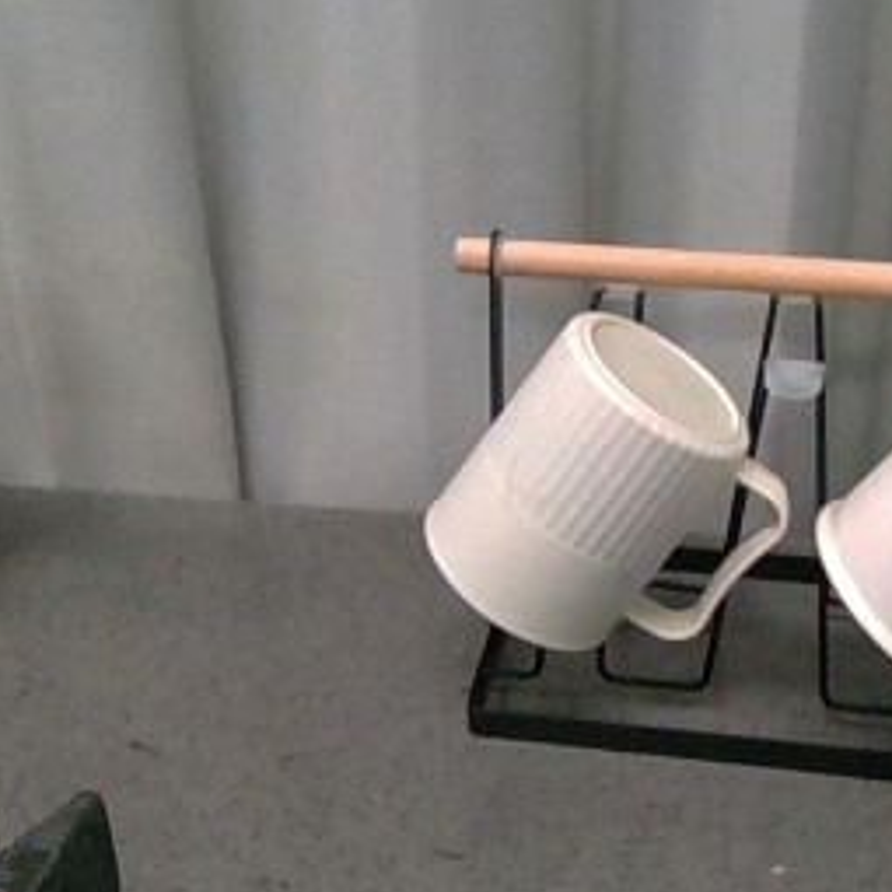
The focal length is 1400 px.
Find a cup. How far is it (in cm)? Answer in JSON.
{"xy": [610, 456], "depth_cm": 45.7}
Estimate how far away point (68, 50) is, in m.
0.58
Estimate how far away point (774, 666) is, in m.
0.58
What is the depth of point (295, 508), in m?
0.69
